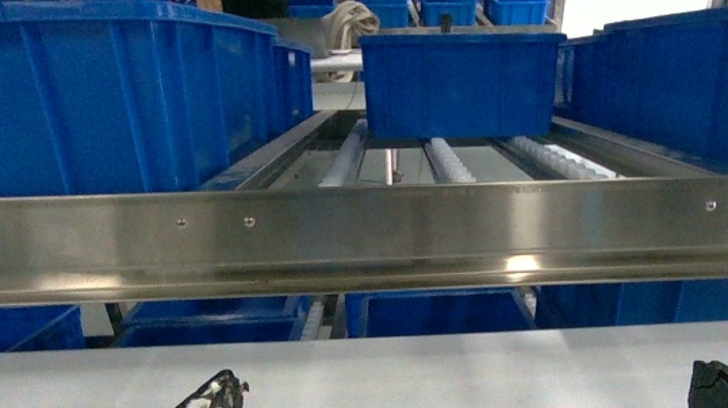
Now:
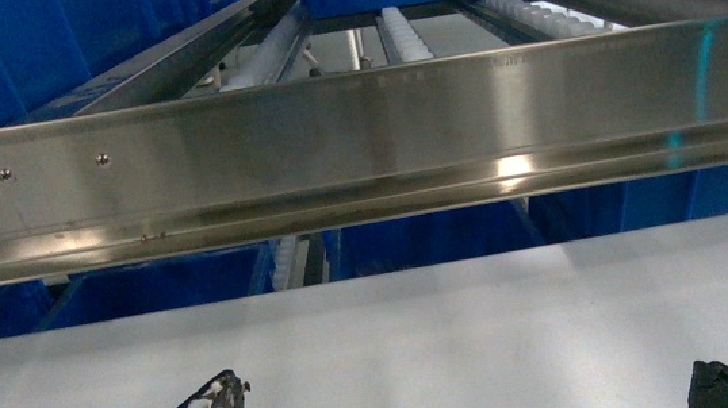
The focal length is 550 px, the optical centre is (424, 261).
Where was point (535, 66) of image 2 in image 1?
[550, 195]
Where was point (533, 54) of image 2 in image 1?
[550, 187]
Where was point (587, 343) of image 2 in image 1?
[573, 400]
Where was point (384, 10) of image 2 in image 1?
[433, 139]
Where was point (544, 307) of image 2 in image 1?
[542, 372]
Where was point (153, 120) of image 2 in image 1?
[289, 198]
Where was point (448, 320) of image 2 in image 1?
[468, 373]
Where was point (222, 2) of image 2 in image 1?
[300, 114]
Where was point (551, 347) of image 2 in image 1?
[545, 400]
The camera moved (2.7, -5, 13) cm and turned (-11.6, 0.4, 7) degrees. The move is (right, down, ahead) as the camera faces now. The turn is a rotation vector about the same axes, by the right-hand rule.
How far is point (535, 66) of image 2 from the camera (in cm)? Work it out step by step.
Same point in image 1: (550, 195)
Lens distortion: small
With the camera's turn undone = (550, 195) rotated by (11.6, -0.4, -7) degrees = (536, 62)
Disparity in y = 62 - 66 = -4 px, too small to triangulate
Depth by eye ≈ 32.8 cm
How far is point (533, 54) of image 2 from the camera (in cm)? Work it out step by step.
Same point in image 1: (550, 187)
Lens distortion: small
With the camera's turn undone = (550, 187) rotated by (11.6, -0.4, -7) degrees = (535, 54)
Disparity in x = 535 - 533 = 2 px, too small to triangulate
Depth by eye ≈ 32.3 cm
